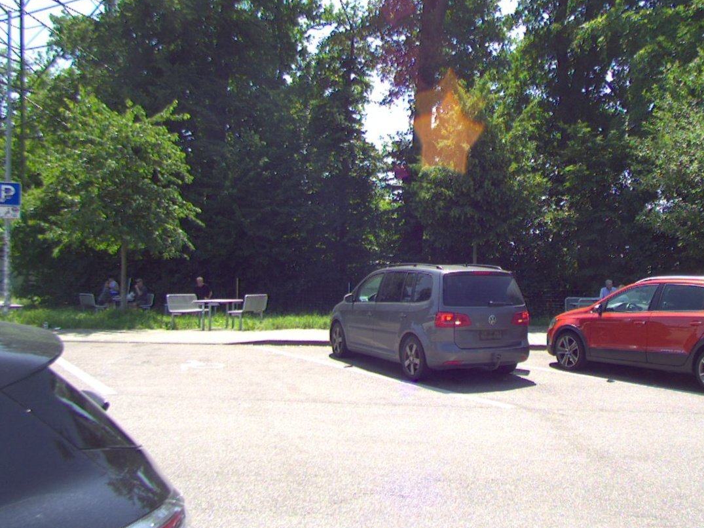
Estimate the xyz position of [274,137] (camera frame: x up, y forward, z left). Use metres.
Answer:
(5.75, 31.29, 3.62)

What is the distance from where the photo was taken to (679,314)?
27.8 ft

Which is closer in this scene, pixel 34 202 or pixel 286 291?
pixel 286 291

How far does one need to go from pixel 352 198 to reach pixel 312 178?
6.13 ft

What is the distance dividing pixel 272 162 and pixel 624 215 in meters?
15.0

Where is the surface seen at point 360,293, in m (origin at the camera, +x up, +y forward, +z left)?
(-0.49, 11.15, -0.15)

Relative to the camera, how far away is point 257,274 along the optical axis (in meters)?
29.4

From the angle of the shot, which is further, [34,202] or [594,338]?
[34,202]

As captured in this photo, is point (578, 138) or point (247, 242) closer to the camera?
point (578, 138)

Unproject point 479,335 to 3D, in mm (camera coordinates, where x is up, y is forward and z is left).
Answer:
(-939, 8760, -1736)

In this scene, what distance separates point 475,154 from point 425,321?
1066 cm

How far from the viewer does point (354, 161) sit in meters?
26.4

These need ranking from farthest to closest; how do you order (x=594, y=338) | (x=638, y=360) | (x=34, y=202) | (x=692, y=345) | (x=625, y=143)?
(x=34, y=202)
(x=625, y=143)
(x=594, y=338)
(x=638, y=360)
(x=692, y=345)

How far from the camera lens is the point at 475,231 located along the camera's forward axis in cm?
1845

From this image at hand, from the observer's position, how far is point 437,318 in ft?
28.6

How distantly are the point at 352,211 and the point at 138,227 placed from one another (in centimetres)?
1128

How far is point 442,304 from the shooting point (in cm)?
865

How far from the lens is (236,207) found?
31.0 metres

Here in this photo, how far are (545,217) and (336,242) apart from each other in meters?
9.31

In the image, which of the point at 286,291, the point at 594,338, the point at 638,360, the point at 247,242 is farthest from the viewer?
the point at 286,291

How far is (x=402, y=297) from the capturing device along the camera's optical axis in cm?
955

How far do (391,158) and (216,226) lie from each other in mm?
8710

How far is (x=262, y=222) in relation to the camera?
1127 inches
